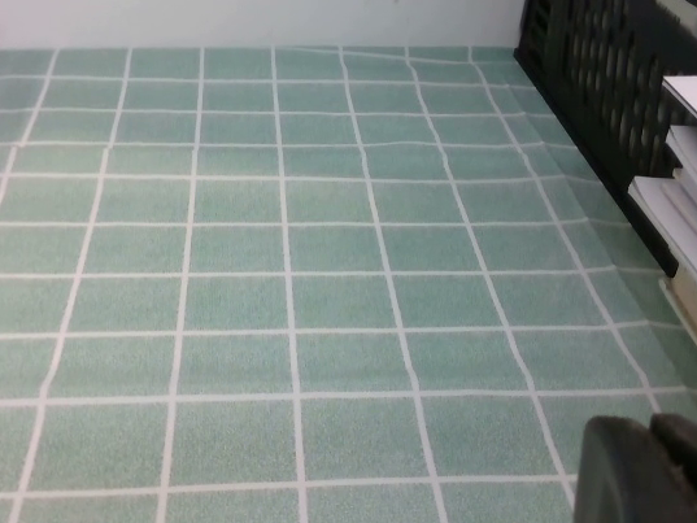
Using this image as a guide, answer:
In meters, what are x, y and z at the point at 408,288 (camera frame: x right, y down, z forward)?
(0.030, 0.014, 0.393)

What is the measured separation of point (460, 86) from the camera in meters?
0.57

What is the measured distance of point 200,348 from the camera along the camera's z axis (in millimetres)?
352

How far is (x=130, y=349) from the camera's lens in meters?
0.35

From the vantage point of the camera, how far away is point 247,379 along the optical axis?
34.0 cm

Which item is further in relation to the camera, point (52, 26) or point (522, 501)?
point (52, 26)

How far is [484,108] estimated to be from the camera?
1.786 feet

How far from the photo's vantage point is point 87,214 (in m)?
0.42

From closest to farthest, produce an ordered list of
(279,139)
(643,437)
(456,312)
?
1. (643,437)
2. (456,312)
3. (279,139)

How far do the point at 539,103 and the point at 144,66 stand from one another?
0.909 feet

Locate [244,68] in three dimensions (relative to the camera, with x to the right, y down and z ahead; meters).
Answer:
(-0.074, -0.138, 0.566)

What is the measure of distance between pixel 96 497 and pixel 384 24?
42.2 cm

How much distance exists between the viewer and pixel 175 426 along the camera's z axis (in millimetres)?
318

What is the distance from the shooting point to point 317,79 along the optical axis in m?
0.56

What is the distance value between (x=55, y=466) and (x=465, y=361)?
17.6 centimetres

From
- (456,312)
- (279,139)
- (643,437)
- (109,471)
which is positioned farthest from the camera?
(279,139)

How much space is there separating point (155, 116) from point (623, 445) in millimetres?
452

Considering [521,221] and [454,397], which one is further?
[521,221]

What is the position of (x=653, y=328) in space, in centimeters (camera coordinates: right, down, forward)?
(14.5, 3.2, 37.9)

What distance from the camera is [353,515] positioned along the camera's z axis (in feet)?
0.96

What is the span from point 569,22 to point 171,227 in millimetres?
298

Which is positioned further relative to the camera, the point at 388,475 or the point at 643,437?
the point at 388,475

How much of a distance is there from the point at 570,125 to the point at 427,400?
266 millimetres
